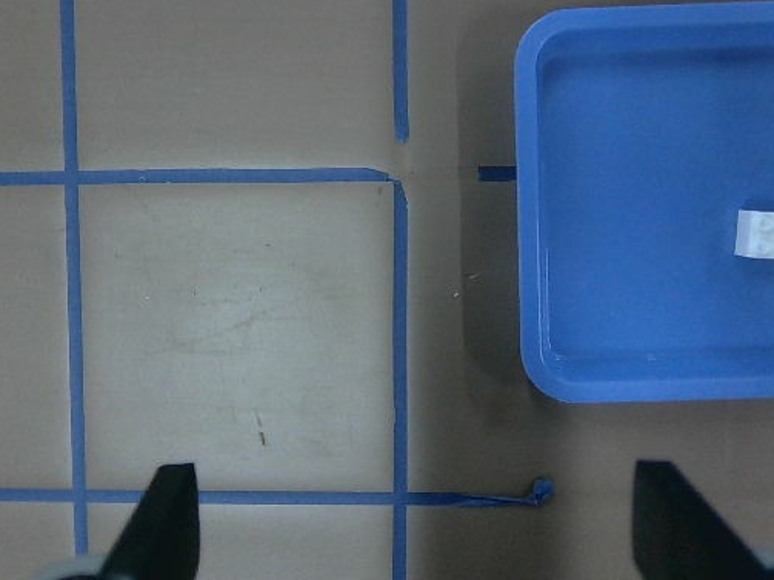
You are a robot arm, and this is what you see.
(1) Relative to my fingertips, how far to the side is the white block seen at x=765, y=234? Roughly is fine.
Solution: That's 10 inches right.
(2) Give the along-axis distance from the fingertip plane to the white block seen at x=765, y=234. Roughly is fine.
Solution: Approx. 13 inches.
